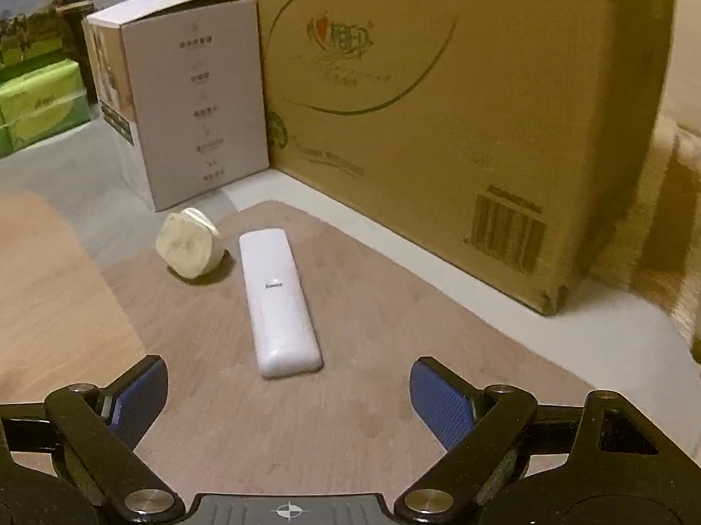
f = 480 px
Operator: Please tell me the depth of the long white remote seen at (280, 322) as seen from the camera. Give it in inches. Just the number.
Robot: 11.7
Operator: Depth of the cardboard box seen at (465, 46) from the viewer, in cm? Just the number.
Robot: 25.9
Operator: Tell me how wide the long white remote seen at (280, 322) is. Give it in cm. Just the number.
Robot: 3.7
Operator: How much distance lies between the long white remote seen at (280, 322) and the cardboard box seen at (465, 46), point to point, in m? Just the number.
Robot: 0.207
